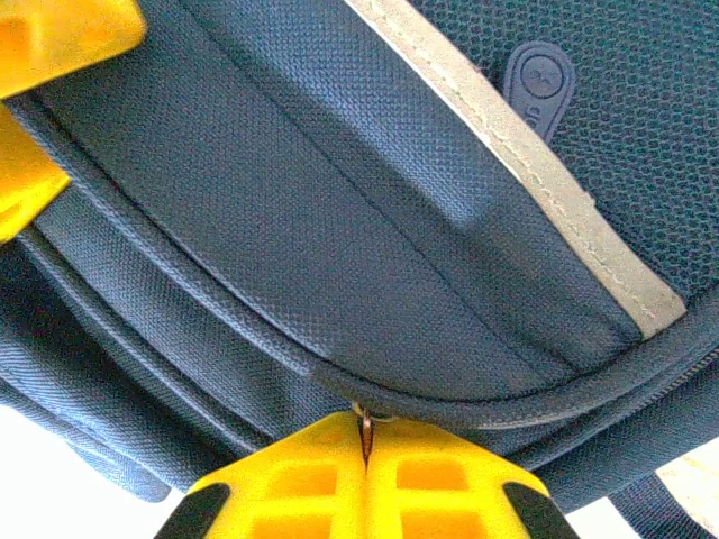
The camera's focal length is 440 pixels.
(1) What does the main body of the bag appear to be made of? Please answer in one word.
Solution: Fabric
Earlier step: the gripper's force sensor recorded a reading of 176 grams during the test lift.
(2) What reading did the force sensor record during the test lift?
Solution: The force sensor recorded a reading of 176 grams.
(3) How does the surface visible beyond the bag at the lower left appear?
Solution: The surface there appears very bright and white.
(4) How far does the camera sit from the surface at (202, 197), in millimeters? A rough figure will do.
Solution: ~80 mm
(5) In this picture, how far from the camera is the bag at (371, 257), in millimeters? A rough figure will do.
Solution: ~82 mm
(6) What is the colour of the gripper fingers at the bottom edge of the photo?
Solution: Bright yellow
